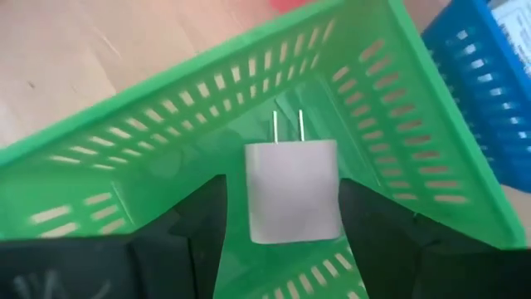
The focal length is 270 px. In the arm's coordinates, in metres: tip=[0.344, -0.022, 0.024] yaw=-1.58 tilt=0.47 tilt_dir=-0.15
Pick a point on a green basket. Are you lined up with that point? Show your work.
Green basket: at (334, 62)
Where the gripper would land: (291, 195)
Offset right in the picture ≈ 0.024 m
Offset up in the picture ≈ 0.064 m
Picture right, in the arm's axes = (cos(yaw), sin(yaw)) = (cos(-1.58), sin(-1.58)) = (-0.009, -1.000)
Picture up, in the arm's axes = (-sin(yaw), cos(yaw)) = (1.000, -0.009)
Move = offset right * picture right + offset up * picture up = 0.024 * (-0.009, -1.000) + 0.064 * (1.000, -0.009) = (0.064, -0.025) m
Goal = tip + move = (0.344, -0.022) + (0.064, -0.025) = (0.408, -0.047) m
Length of the move = sqrt(0.064^2 + (-0.025)^2) = 0.069 m
Lined up (within 0.02 m)? 0.069 >= 0.02, so no
